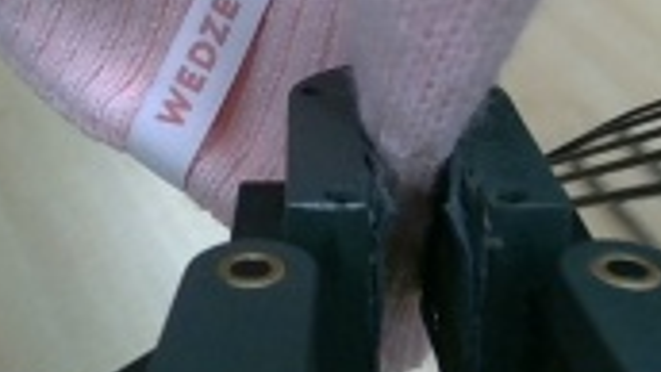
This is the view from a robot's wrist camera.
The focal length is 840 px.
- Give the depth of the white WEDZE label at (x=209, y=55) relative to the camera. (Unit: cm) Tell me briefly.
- 13.6 cm from the camera.
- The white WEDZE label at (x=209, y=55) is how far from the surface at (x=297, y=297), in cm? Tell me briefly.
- 7.5 cm or so.
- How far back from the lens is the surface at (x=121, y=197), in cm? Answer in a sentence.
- That's 36.1 cm.
